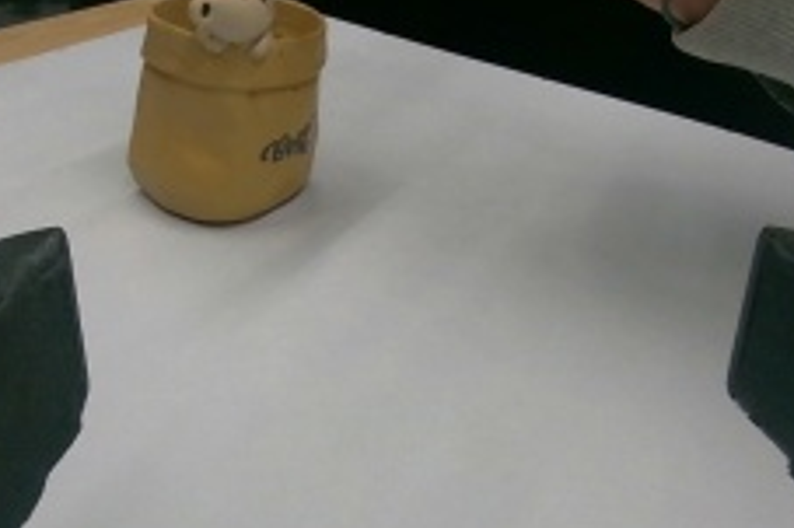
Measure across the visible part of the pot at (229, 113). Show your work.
Physical size ≈ 7.3 cm
Opposite edges: (137, 101), (314, 116)
Apparent size = √((314 - 137)² + (116 - 101)²) = 178 px
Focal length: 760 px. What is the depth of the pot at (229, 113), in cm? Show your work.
Depth = focal length · physical size / apparent size = 760 · 7.3 / 178 = 31.2 cm
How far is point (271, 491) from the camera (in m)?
0.215
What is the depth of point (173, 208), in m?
0.322
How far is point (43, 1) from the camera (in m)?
2.389
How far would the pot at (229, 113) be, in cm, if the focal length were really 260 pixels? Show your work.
Depth = focal length · physical size / apparent size = 260 · 7.3 / 178 = 10.7 cm
